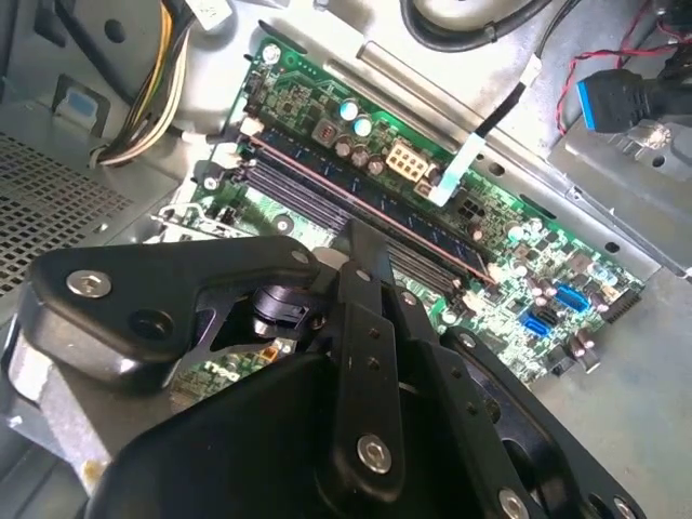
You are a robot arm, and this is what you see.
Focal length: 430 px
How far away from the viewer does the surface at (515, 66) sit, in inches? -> Depth: 8.0in.
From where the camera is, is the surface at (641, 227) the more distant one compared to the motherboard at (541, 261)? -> No
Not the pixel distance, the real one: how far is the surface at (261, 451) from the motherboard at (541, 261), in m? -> They're about 0.214m apart.
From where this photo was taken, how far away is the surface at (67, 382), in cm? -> 6.4cm or so.
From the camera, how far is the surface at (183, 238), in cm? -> I'd estimate 22.2cm.
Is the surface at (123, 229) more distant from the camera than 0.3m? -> No
